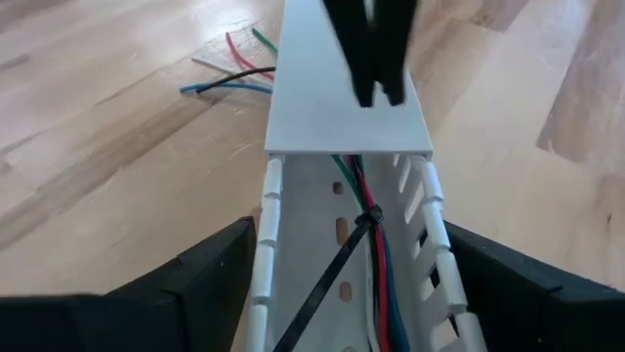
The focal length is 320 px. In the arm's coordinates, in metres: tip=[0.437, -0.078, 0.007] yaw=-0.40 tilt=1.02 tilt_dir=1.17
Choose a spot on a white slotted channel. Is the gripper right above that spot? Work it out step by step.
White slotted channel: at (311, 245)
Spot straight below the gripper: (341, 252)
Error right in the image ≈ -0.012 m
Error up in the image ≈ 0.003 m
Image right, in the arm's axes = (cos(yaw), sin(yaw)) = (cos(-0.40), sin(-0.40)) = (0.921, -0.389)
Image up, in the arm's axes = (-sin(yaw), cos(yaw)) = (0.389, 0.921)
Move = error right · image right + error up · image up = -0.012 · (0.921, -0.389) + 0.003 · (0.389, 0.921) = (-0.010, 0.007) m
Target = tip + move = (0.437, -0.078) + (-0.010, 0.007) = (0.427, -0.071) m
Distance to move = √((-0.010)² + 0.007²) = 0.012 m
Lined up (within 0.02 m)? 0.012 < 0.02, so yes
